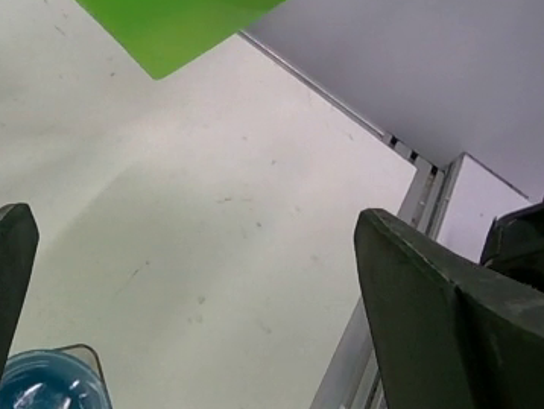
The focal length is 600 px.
### What distance is point (328, 221) from the camera at (millimeters)?
That's 565 millimetres.

### Does point (158, 134) appear deeper in the image than point (43, 359)? (Y/N)
Y.

### Roughly how far is point (189, 402) from point (328, 221) in the actual scene (millimeters)?
About 231 millimetres apart.

### How far is point (306, 260) from where the picture was taken (millimeters)?
It's about 520 millimetres away.

### How far from the camera would you say point (480, 136) is (millimeters)?
Maybe 731 millimetres.

### Tell me which of point (189, 402) and point (528, 399) is more distant from the lens.
Point (189, 402) is more distant.

### I need the actual distance from point (43, 359) to point (528, 399), not the on-screen one. (in millimeters)
I'd say 263 millimetres.

### Tell me how far it is between point (480, 136) and point (306, 260). (in millimeters)
Best guess: 330 millimetres.

